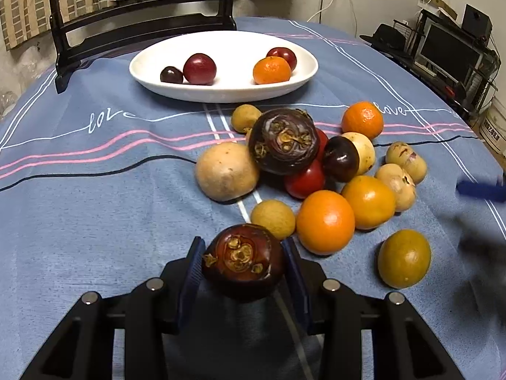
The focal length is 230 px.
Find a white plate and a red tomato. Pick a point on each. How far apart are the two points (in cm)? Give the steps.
White plate: pixel (235, 51), depth ≈ 32.9 cm
Red tomato: pixel (300, 185), depth ≈ 14.8 cm
Difference in the image plane ≈ 22.7 cm
Depth difference = 32.9 − 14.8 = 18.1 cm
Distance = √(difference in the image plane² + depth difference²) = √(22.7² + 18.1²) = 29.0 cm
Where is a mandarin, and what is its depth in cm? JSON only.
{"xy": [324, 223], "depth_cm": 11.6}
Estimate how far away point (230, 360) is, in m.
0.090
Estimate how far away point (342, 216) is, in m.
0.118
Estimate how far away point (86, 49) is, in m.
0.301
